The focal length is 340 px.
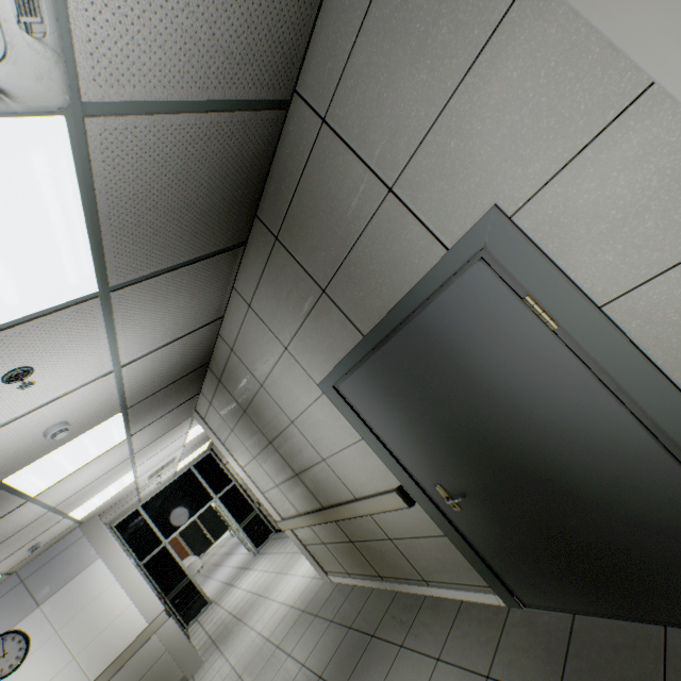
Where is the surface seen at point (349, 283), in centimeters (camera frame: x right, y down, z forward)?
(6, -35, 207)

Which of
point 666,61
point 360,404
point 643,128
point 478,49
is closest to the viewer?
point 666,61

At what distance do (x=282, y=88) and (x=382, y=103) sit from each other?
20.2 inches

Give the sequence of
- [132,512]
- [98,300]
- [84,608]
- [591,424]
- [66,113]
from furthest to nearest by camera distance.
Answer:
[132,512] → [84,608] → [98,300] → [591,424] → [66,113]

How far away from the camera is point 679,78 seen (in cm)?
92

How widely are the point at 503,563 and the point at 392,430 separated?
1.18 m

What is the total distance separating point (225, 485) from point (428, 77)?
1145cm

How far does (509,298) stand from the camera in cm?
150

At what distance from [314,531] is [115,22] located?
499 cm

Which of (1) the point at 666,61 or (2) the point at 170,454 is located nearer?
(1) the point at 666,61

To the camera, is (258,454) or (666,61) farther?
(258,454)

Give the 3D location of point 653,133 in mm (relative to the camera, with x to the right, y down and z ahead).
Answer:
(937, -619, 1019)

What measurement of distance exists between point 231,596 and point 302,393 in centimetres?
810

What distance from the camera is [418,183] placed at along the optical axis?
1528 millimetres

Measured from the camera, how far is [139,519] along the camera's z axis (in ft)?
30.4

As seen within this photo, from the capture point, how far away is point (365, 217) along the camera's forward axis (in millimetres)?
1785

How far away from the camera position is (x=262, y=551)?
9781 mm

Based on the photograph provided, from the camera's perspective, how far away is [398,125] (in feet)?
4.81

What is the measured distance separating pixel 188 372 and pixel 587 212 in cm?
381

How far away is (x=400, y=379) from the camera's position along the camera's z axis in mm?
2158

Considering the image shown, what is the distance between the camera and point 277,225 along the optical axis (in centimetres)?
224

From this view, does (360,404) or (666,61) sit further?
(360,404)

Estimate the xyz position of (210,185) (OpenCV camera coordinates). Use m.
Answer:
(-0.68, -0.81, 1.79)
